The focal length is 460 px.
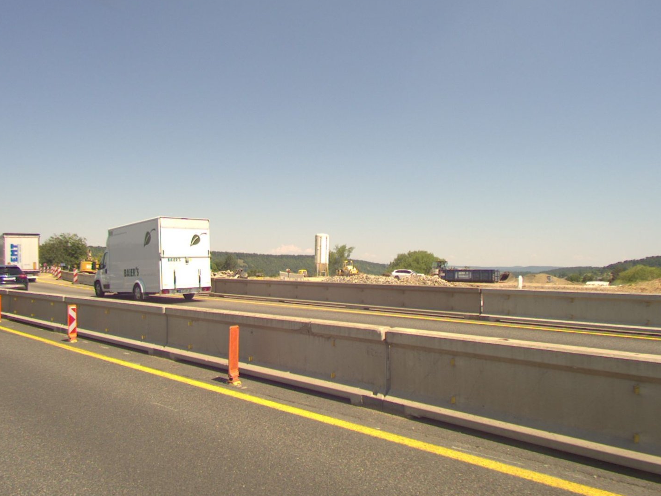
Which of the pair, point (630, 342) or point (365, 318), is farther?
point (365, 318)

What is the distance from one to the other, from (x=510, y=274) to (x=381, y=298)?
48271 mm

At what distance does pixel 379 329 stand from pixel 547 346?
3.33 metres

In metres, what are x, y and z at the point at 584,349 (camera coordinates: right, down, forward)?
(4.11, 1.62, 7.89)

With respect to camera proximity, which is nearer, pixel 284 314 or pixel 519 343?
pixel 519 343

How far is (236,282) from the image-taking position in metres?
18.8

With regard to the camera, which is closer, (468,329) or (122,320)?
(122,320)

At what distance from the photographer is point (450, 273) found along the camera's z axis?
57607 mm

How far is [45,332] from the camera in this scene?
9876 mm

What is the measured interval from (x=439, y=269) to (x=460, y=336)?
56110 mm

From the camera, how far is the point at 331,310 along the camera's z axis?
1423 centimetres

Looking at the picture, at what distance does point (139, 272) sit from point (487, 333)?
12577 millimetres

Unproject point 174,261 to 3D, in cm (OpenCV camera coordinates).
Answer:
(-534, 46, 1550)

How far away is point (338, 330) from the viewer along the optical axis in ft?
33.2

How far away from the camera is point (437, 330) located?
10248 millimetres

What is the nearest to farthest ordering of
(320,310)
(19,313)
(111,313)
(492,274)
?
1. (111,313)
2. (19,313)
3. (320,310)
4. (492,274)

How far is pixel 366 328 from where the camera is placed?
10413 millimetres

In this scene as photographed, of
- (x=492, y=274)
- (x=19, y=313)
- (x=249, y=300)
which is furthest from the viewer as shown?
(x=492, y=274)

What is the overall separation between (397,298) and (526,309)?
11.6 feet

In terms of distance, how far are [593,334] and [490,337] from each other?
2174 millimetres

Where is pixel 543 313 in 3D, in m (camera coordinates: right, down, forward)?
(4.80, 1.44, 10.92)

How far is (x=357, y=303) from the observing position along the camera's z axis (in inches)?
569

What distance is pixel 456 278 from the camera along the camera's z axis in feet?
188
